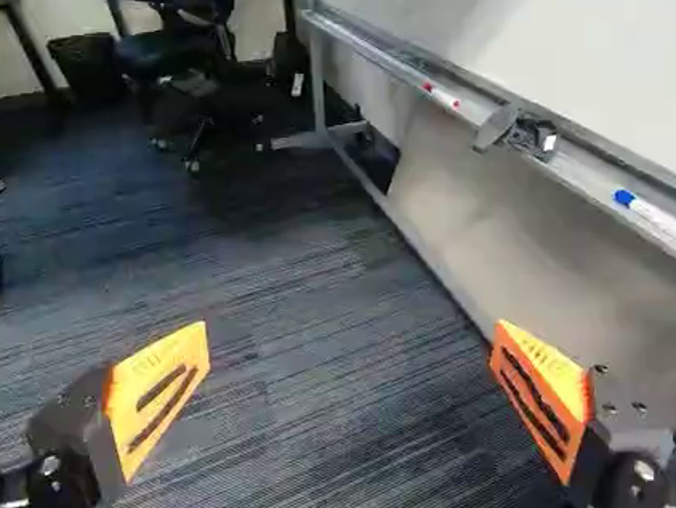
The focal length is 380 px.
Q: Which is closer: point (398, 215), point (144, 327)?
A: Point (144, 327)
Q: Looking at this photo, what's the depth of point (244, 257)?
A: 1.45 m
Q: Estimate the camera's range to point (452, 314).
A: 1.22 m
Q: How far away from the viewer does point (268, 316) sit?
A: 1.24 m
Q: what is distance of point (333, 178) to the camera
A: 1.82 m
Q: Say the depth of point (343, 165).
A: 1.89 m
